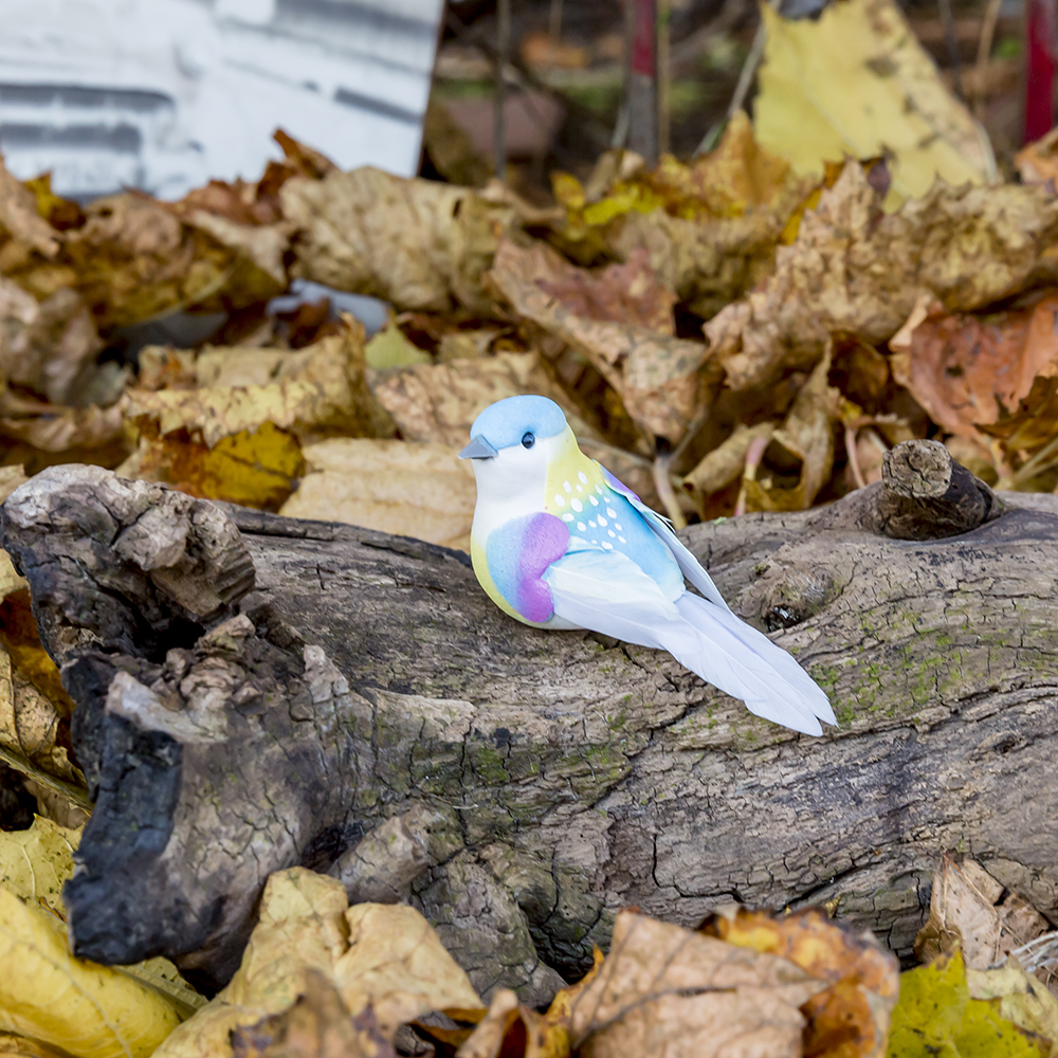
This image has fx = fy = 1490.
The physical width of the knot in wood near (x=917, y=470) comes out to 1.9 centimetres.
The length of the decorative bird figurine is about 11.7 centimetres.
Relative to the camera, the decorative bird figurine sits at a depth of 37.9 centimetres.
